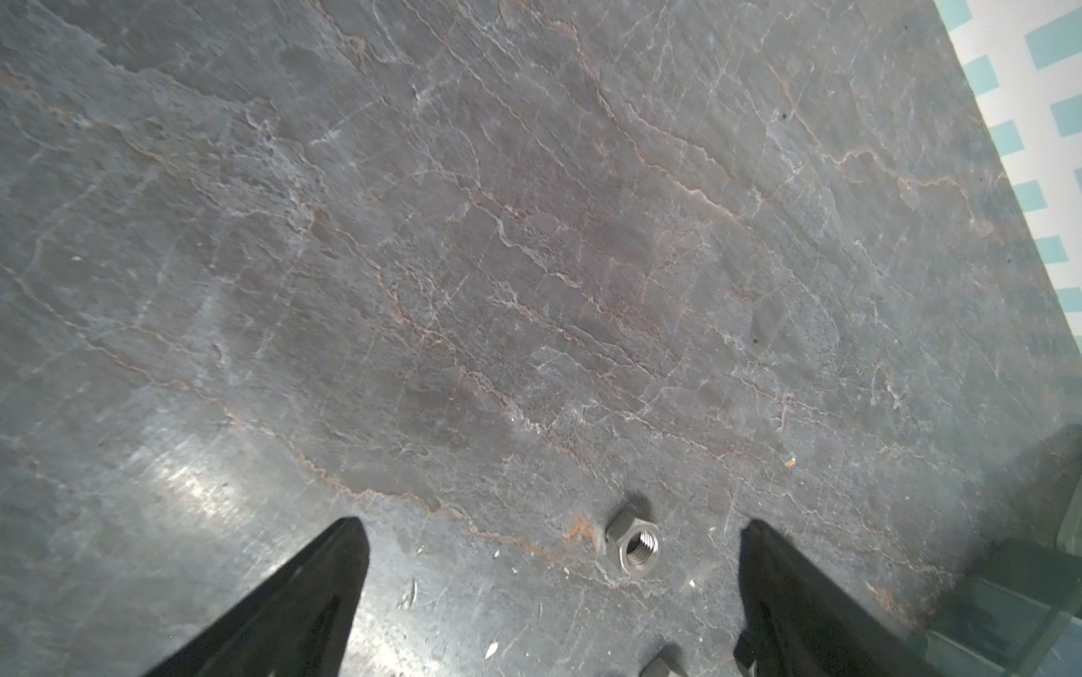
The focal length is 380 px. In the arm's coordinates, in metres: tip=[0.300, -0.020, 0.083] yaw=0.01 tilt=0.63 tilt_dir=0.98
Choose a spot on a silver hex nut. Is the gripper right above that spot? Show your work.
Silver hex nut: pixel (635, 545)
Where the gripper would land: (482, 461)
Gap right in the image ≈ 0.075 m
Gap up in the image ≈ -0.044 m
Image right, in the arm's axes = (cos(yaw), sin(yaw)) = (cos(0.01), sin(0.01)) = (1.000, 0.010)
Image up, in the arm's axes = (-sin(yaw), cos(yaw)) = (-0.010, 1.000)
Move = gap right · image right + gap up · image up = 0.075 · (1.000, 0.010) + (-0.044) · (-0.010, 1.000) = (0.075, -0.043) m
New position = tip + move = (0.300, -0.020) + (0.075, -0.043) = (0.375, -0.063) m
Length of the move = √(0.075² + (-0.043)²) = 0.086 m
Lined up (within 0.02 m)? 0.086 ≥ 0.02, so no
